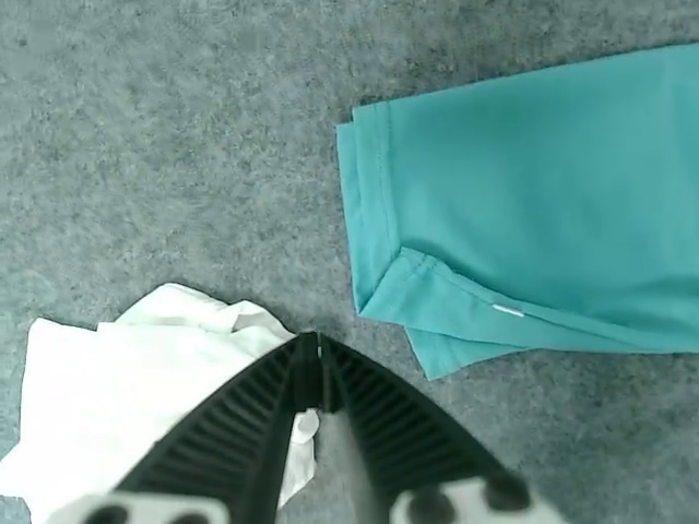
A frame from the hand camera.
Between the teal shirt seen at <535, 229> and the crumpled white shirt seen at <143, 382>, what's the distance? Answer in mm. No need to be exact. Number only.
214

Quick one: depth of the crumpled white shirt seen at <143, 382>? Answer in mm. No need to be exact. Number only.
252

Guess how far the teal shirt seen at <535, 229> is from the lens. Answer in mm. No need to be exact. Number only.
251

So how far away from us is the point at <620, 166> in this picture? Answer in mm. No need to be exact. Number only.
244

